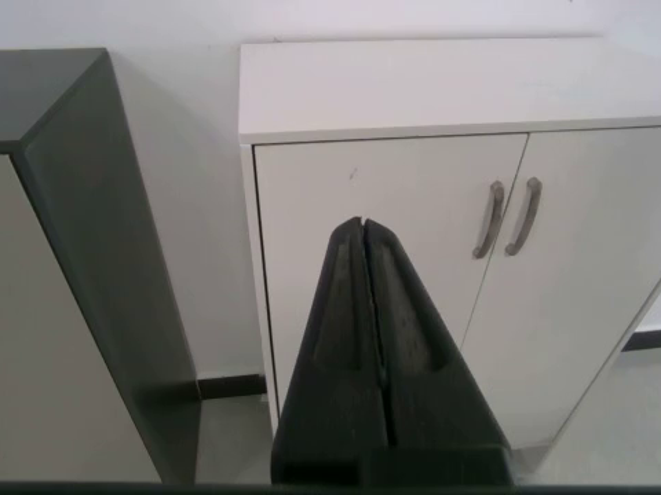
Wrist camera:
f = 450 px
In the comparison between pixel <428, 205> and pixel <530, 378>, the closer to the camera is pixel <428, 205>.
The depth of pixel <249, 338> is 31.7 inches.
Along the camera's viewing axis, pixel <314, 241> is 14.9 inches out.
